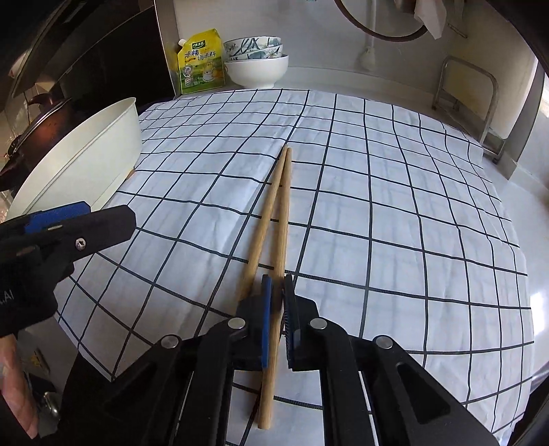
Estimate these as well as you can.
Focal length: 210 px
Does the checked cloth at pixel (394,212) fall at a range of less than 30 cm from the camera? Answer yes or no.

Yes

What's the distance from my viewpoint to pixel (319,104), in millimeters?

282 mm

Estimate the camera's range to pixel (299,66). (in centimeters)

38.4 cm

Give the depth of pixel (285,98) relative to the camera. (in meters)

0.296 m

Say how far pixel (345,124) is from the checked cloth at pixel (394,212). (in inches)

6.5 in

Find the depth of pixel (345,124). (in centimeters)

25.3 cm

